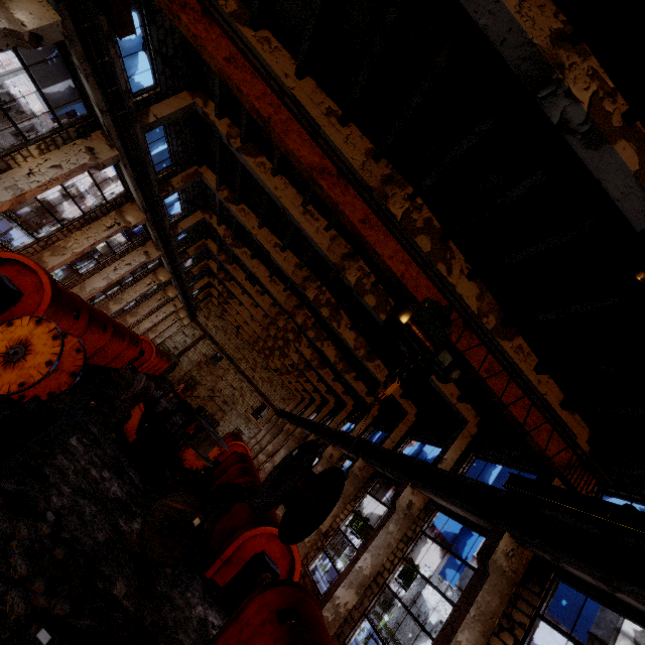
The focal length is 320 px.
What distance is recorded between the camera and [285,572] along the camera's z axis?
32.7ft

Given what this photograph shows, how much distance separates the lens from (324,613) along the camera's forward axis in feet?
34.7

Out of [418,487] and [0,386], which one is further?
[418,487]

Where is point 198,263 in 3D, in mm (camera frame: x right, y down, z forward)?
(-11126, -5270, 28828)

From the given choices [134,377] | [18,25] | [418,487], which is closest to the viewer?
[18,25]

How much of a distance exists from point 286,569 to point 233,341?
112 ft

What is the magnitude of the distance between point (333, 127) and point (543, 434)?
9587mm

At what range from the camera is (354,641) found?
13.8 metres

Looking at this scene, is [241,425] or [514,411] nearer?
[514,411]

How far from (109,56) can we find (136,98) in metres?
3.04

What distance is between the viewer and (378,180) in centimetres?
901

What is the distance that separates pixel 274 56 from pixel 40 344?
31.0 ft

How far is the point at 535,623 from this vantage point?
7199 mm

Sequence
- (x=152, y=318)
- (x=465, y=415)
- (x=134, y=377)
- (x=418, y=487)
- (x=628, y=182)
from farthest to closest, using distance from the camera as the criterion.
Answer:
(x=152, y=318)
(x=134, y=377)
(x=465, y=415)
(x=418, y=487)
(x=628, y=182)

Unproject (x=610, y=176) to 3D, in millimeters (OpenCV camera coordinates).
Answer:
(4545, -2300, 5094)

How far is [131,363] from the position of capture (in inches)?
881

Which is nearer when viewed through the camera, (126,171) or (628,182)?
(628,182)

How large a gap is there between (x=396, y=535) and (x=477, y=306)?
8776mm

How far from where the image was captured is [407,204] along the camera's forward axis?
916 cm

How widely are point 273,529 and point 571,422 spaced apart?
9.47m

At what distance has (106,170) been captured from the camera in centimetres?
4266

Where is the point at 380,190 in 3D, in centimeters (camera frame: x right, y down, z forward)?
(161, -365, 896)

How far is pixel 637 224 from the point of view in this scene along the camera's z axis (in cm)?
524
